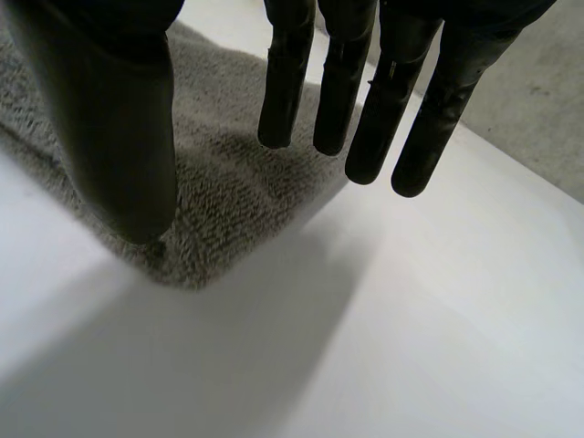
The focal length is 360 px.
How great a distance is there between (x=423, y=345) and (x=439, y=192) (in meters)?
0.18

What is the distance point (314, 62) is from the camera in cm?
51.8

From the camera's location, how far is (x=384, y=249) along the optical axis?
235 mm

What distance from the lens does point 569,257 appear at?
375mm

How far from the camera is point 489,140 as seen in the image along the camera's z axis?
65.0cm

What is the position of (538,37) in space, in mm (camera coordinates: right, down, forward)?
(395, -282, 563)

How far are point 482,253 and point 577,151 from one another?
47.6 centimetres

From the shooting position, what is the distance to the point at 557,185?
2.067 feet

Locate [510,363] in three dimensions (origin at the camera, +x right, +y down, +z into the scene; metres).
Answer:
(0.135, 0.090, 0.217)

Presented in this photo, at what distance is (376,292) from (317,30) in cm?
62.1

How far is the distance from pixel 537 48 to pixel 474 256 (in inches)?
19.28

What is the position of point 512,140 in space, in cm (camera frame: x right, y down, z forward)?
(39.7, -13.5, 63.4)

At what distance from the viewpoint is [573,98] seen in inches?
22.56

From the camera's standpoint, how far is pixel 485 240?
0.998 ft

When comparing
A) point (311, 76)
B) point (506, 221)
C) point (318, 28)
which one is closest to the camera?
point (506, 221)

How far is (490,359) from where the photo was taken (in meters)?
0.21

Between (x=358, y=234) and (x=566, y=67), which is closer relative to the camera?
(x=358, y=234)

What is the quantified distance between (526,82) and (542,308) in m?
0.48

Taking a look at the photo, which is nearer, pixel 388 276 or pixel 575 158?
pixel 388 276

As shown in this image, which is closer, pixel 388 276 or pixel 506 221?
pixel 388 276

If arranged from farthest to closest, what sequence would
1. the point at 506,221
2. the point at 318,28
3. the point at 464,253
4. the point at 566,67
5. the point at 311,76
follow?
the point at 318,28 > the point at 566,67 > the point at 311,76 > the point at 506,221 > the point at 464,253

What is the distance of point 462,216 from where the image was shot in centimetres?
31.7
